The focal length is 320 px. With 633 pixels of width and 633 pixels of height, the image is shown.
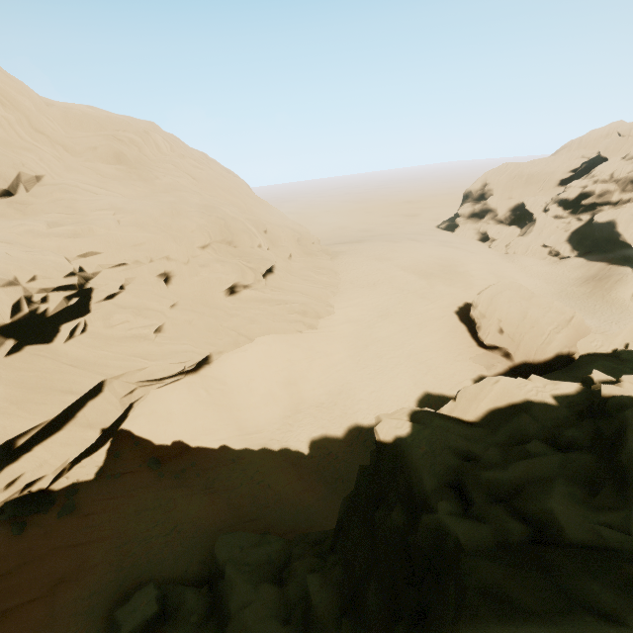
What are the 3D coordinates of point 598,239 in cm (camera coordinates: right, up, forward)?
(4625, 1256, 5184)

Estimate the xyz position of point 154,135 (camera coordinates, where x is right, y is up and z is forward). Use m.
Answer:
(-14.92, 16.75, 29.20)

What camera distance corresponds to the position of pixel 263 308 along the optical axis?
89.8ft

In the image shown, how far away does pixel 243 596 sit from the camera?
10.3 meters

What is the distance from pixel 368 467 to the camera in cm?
1092

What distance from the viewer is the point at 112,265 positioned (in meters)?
19.8

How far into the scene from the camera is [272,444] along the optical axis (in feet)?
68.0

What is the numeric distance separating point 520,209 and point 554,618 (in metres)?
78.3

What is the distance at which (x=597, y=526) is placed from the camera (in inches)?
217

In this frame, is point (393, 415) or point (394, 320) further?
point (394, 320)

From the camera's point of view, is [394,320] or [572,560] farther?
[394,320]

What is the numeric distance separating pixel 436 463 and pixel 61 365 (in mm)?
17759

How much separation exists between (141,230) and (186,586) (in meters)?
19.7

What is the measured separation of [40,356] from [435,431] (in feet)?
59.4

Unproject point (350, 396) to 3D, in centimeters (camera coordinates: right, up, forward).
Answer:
(268, -625, 2484)

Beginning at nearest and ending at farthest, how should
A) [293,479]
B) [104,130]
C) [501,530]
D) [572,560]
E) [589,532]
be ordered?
1. [572,560]
2. [589,532]
3. [501,530]
4. [293,479]
5. [104,130]

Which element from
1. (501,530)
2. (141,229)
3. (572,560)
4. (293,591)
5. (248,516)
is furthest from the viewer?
(141,229)

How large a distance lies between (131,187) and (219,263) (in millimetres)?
9120

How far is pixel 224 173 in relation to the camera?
114 feet

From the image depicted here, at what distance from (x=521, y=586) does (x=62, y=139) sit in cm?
3359

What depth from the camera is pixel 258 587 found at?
414 inches

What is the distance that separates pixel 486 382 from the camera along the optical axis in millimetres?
10000

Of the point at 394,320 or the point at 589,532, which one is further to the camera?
the point at 394,320
